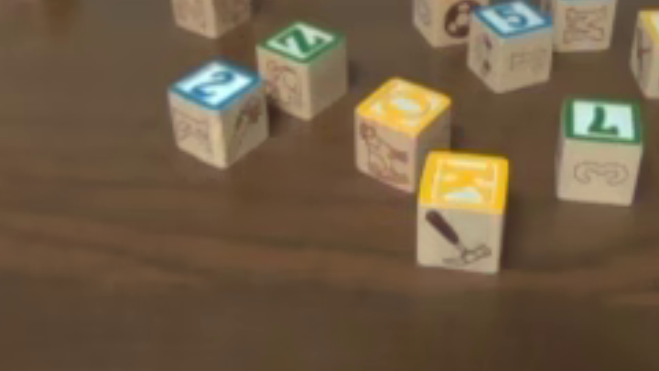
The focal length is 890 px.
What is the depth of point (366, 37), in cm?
46.3
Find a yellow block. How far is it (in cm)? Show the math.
Pixel: (465, 182)
Edge pixels: (425, 176), (507, 186)
Apparent span = √((507 − 425)² + (186 − 176)²) = 83 px
Physical span ≈ 2.9 cm
Distance = focal length × physical span / apparent span = 890 × 2.9 / 83 = 31.1 cm
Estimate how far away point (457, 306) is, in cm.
31.0
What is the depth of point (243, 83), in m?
0.373
